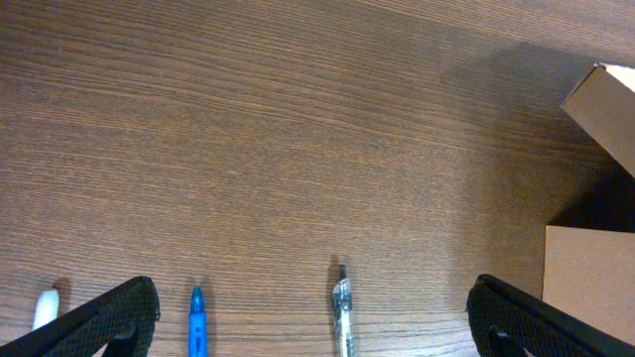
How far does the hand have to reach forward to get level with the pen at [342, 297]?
roughly 10.4 centimetres

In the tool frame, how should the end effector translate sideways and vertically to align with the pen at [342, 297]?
1.9 centimetres right, 11.0 centimetres down

